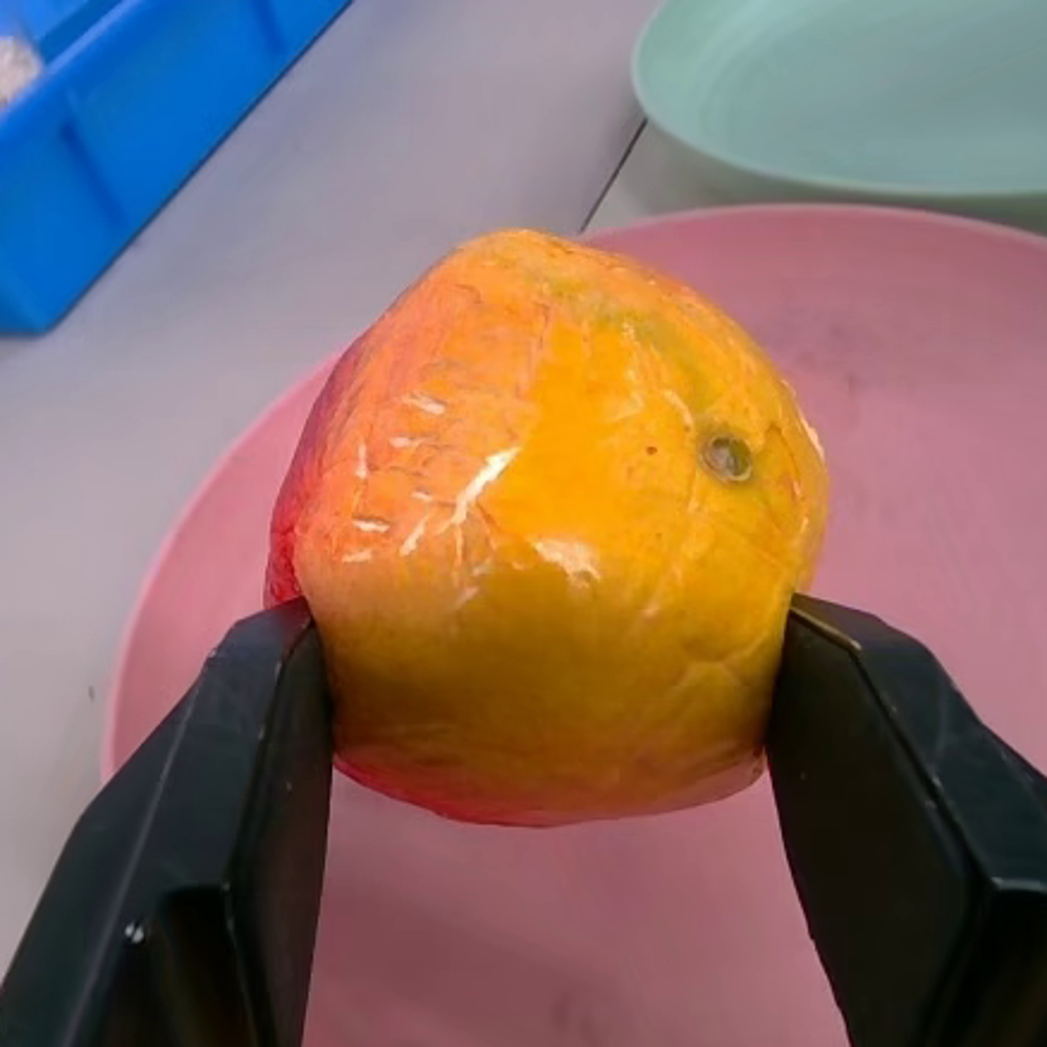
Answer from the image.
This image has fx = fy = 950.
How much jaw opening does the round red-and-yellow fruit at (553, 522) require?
5.1 centimeters

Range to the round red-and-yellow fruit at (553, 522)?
8.0 centimeters

